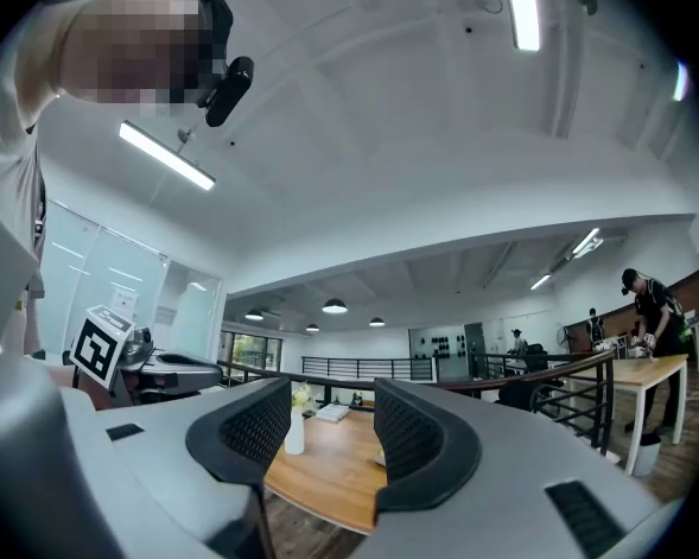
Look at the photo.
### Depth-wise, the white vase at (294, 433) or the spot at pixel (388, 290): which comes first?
white vase at (294, 433)

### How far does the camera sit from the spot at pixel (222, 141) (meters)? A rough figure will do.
1.79

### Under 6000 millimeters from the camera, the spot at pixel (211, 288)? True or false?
True.

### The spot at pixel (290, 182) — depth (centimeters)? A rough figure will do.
258

